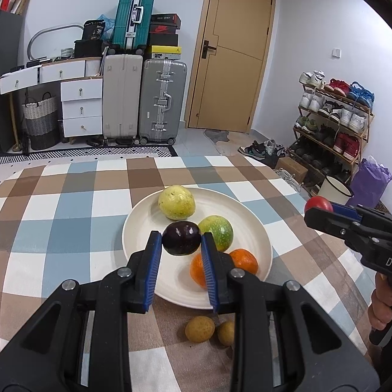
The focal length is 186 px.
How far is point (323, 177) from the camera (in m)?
1.304
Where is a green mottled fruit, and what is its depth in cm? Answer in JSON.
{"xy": [218, 231], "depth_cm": 23.8}
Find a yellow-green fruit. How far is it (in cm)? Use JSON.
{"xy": [176, 202], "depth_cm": 28.2}
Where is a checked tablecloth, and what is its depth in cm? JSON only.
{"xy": [44, 217], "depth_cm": 26.8}
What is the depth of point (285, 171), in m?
1.519
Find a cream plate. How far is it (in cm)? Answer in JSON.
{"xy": [141, 229], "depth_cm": 28.2}
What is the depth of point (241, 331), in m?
0.044
